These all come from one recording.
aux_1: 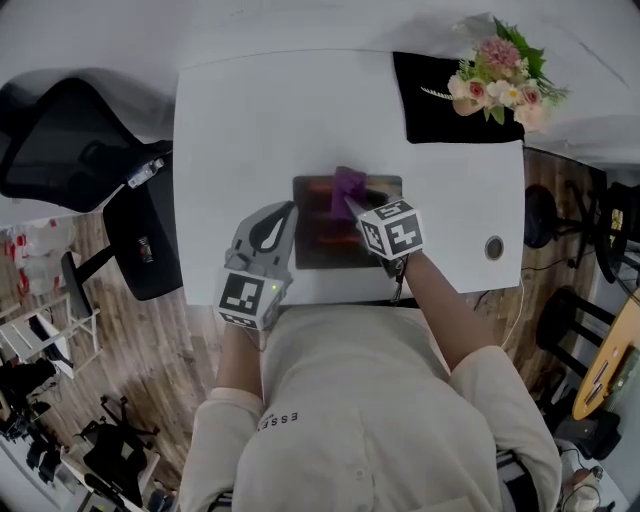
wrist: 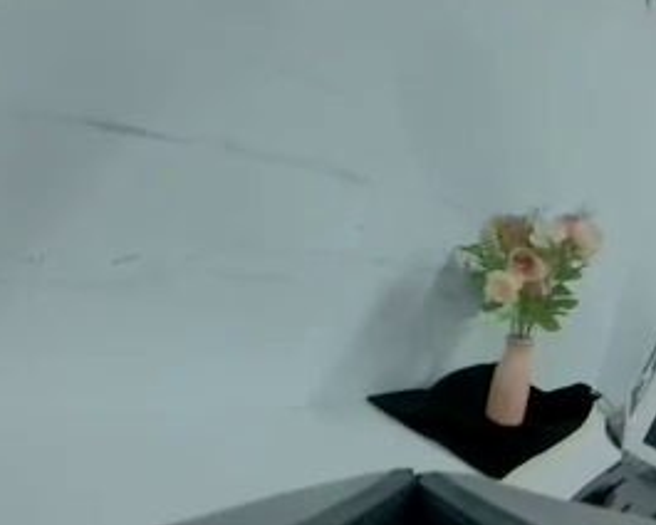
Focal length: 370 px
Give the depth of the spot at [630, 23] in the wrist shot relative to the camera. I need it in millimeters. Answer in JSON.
{"value_mm": 806}
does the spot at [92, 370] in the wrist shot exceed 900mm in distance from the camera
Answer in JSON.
{"value": false}
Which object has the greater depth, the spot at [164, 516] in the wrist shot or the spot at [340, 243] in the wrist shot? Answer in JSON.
{"value": "spot at [340, 243] in the wrist shot"}
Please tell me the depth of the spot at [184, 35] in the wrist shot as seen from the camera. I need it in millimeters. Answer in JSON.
{"value_mm": 382}
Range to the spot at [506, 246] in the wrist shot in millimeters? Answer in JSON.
{"value_mm": 393}
